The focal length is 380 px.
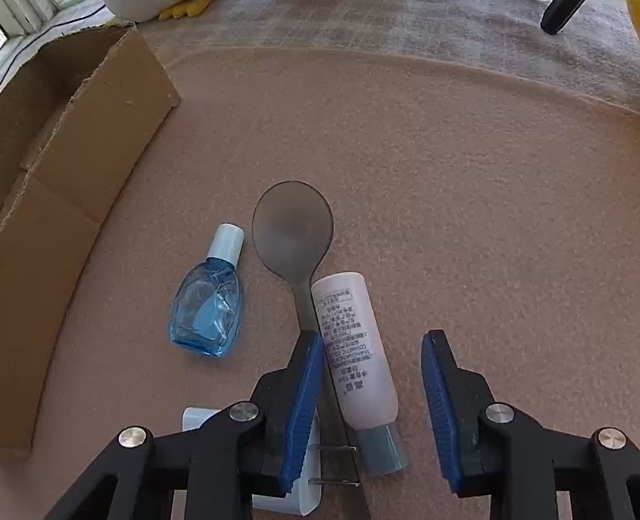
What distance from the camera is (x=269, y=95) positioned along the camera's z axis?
202mm

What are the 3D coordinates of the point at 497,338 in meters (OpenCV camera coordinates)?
(0.066, 0.030, 0.129)

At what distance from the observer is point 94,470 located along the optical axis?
0.196 ft

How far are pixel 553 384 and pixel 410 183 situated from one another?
104 millimetres

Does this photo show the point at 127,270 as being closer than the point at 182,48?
Yes

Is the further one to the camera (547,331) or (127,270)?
(127,270)

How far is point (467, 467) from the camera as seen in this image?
0.064 metres

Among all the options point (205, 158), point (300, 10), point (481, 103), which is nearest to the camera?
point (481, 103)

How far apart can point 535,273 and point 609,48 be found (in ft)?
0.614

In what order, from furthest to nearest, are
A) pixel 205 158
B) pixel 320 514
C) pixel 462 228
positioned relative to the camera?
pixel 205 158 > pixel 462 228 > pixel 320 514

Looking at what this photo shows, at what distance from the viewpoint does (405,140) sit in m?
0.170

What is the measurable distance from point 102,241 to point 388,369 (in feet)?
0.554

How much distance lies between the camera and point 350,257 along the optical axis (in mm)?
154

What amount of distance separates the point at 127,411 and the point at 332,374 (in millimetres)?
104

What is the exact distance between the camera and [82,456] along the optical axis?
0.147 metres

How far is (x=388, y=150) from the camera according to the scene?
0.170 meters

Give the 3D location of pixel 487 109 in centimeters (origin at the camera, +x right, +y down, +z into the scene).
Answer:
(8.3, -7.6, 16.7)

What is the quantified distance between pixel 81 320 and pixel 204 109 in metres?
0.141

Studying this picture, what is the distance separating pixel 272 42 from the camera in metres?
0.227

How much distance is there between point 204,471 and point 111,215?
0.585ft

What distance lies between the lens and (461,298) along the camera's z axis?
5.42 inches

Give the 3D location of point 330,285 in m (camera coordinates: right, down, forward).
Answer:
(0.004, 0.009, 0.132)

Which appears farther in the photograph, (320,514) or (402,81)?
(402,81)
